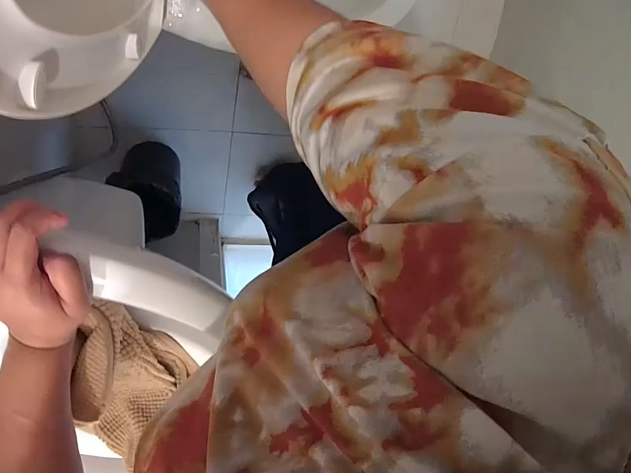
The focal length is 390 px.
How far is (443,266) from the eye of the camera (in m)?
0.139

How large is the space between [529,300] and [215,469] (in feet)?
0.530

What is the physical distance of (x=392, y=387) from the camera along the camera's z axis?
0.461ft

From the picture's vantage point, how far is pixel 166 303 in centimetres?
28.3

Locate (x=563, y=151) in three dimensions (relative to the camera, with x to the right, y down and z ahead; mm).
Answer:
(98, -29, 125)

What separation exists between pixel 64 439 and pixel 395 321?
275 millimetres

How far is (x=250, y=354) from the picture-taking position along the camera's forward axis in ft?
0.700

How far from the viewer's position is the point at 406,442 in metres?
0.122

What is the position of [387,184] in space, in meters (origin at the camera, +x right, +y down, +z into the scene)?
(0.033, -0.023, 0.177)

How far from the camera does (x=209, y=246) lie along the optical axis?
1.130 metres

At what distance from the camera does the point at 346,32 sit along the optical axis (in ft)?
0.831

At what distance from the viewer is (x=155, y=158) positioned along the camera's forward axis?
1.032 metres

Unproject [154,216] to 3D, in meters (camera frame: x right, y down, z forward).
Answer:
(-0.368, -0.044, 0.838)

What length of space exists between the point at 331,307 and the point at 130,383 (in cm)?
48.2

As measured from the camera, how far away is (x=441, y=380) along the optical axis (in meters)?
0.127
